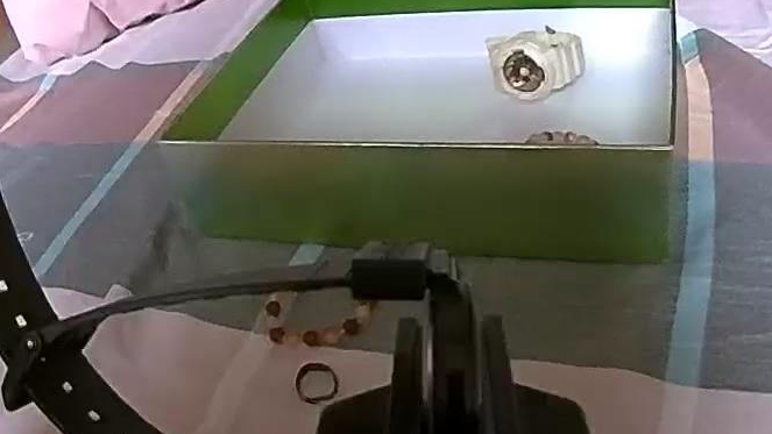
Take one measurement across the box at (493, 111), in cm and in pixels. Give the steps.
Real size ≈ 30.0 cm
Edge pixels: (181, 111), (678, 111)
Apparent size = 678 - 181 = 497 px
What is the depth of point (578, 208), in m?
0.327
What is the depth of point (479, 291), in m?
0.345
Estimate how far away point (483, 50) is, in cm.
51.4
